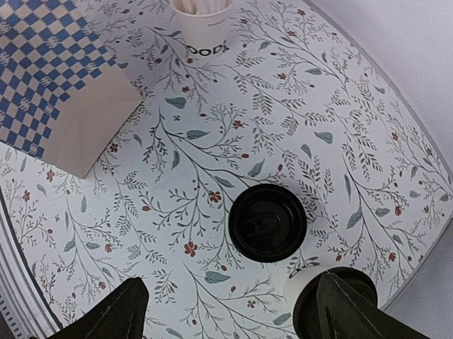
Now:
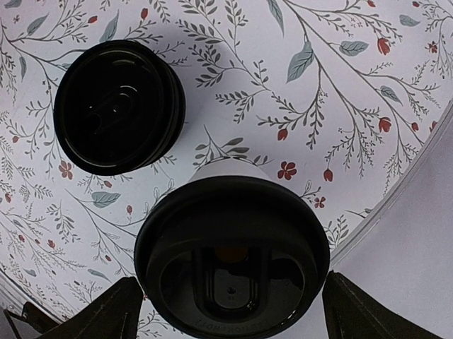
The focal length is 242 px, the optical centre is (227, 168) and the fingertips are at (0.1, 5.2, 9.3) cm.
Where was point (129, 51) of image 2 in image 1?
[286, 195]
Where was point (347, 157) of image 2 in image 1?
[369, 275]
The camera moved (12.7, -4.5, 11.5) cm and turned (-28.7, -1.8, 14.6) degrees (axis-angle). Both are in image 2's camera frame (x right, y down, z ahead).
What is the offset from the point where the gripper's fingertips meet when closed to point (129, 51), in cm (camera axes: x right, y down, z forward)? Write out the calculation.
In image 1: (286, 195)
Lens distortion: too large to triangulate
Depth by eye ≈ 13.3 cm
Right of the camera ≈ -6.3 cm
Down from the camera ≈ -7.5 cm
Offset = (right, down, depth) - fingertips = (-6.3, -7.5, 13.3) - (0.1, 5.2, 9.3) = (-6.4, -12.7, 4.0) cm
Would closing now pinch that exact spot? no
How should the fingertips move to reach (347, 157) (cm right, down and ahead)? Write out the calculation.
In image 1: (369, 275)
Lens distortion: too large to triangulate
Depth by eye ≈ 19.7 cm
Right of the camera ≈ 10.6 cm
Down from the camera ≈ -1.0 cm
Offset = (right, down, depth) - fingertips = (10.6, -1.0, 19.7) - (0.1, 5.2, 9.3) = (10.5, -6.2, 10.4) cm
Would closing now pinch that exact spot? no
